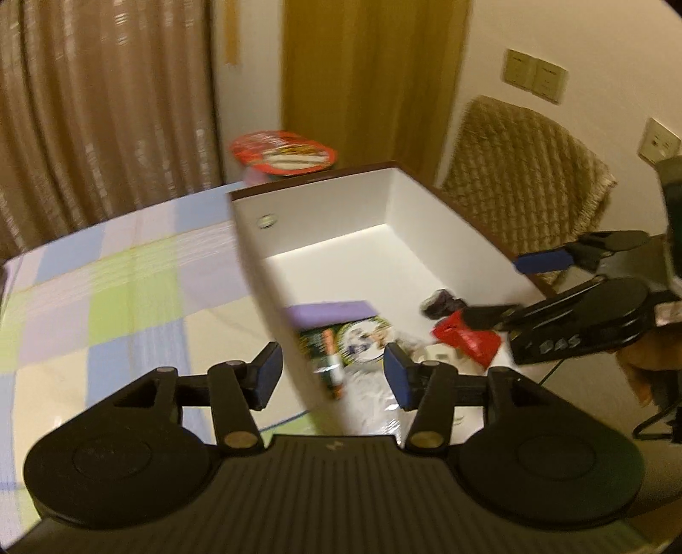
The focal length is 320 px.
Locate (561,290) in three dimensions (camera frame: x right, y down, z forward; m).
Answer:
(0.566, 0.046, 0.649)

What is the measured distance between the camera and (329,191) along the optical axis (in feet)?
1.36

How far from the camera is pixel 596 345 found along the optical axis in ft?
0.38

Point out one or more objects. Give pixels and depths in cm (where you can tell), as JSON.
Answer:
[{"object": "purple tube", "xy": [328, 313], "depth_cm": 35.4}, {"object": "clear bag", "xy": [375, 396]}, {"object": "round sticker", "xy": [358, 341], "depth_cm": 33.9}, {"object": "red snack packet", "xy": [467, 339], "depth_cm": 30.0}, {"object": "quilted chair", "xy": [524, 171], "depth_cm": 59.3}, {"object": "red-lidded noodle bowl", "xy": [284, 154], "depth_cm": 48.3}]

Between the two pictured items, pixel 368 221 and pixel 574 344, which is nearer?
pixel 574 344

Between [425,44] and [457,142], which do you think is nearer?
[425,44]

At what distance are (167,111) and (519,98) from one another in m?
1.29

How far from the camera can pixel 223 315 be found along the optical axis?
0.37m

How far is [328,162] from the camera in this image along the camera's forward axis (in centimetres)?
46.8

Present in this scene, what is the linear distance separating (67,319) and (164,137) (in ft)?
3.67

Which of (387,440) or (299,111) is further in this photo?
(299,111)

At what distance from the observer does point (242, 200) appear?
36.0cm

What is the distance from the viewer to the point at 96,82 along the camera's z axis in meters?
0.84

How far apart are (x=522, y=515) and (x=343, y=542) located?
0.03 metres

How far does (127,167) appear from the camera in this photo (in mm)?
1172

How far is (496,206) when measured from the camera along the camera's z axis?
68.7 centimetres

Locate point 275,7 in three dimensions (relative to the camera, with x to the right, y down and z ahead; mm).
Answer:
(-112, -505, 441)

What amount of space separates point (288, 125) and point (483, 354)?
55.3cm
